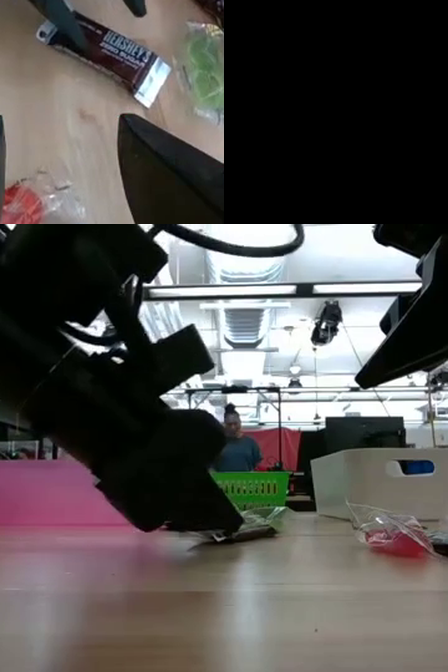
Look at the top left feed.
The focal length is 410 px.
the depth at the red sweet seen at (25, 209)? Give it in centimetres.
Depth: 19.8 centimeters.
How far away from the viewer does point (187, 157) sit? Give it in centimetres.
Depth: 8.5 centimeters.
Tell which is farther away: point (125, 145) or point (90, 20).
Point (90, 20) sits farther back.
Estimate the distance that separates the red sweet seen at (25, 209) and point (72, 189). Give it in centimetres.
The distance is about 2.7 centimeters.
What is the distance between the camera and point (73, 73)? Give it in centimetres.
Around 23.8 centimeters.
